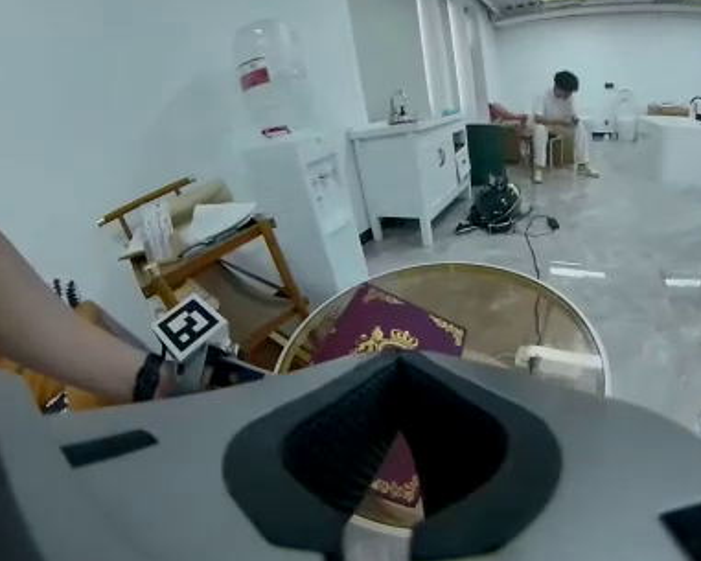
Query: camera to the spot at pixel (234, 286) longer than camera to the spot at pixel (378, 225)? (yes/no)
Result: no
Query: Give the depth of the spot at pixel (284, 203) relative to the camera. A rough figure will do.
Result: About 4 feet.
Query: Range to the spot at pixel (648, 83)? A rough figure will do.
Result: Maybe 8 feet.
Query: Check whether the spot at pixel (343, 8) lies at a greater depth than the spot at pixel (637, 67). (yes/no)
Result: no
